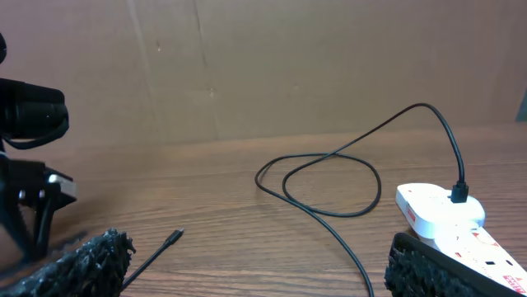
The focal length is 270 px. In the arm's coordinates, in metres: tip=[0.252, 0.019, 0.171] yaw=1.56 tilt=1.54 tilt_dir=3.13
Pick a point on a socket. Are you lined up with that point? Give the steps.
Socket: at (440, 216)
Where the gripper would land, going straight down: below the image
Error right in the image ~ 0.173 m
Error up in the image ~ 0.145 m
Image right, in the arm's axes = (cos(yaw), sin(yaw)) = (cos(1.56), sin(1.56)) = (0.011, 1.000)
Image up, in the arm's axes = (-sin(yaw), cos(yaw)) = (-1.000, 0.011)
Move = error right * image right + error up * image up = 0.173 * (0.011, 1.000) + 0.145 * (-1.000, 0.011) = (-0.143, 0.175) m
Goal = tip + move = (0.252, 0.019) + (-0.143, 0.175) = (0.109, 0.194) m
Distance to move = sqrt((-0.143)**2 + 0.175**2) = 0.226 m
Lined up (within 0.02 m)? 0.226 >= 0.02, so no
